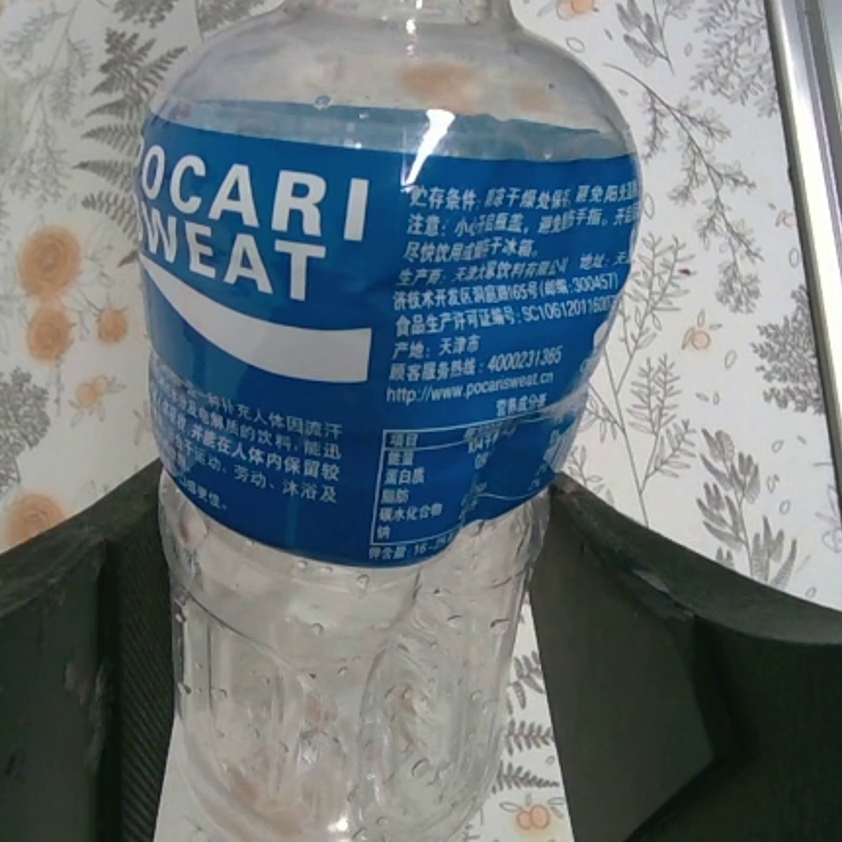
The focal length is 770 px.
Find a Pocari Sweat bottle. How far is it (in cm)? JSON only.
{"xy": [391, 188], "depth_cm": 7.0}
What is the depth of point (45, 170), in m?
0.432
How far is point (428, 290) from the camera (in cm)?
7.4
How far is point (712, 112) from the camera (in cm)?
34.0
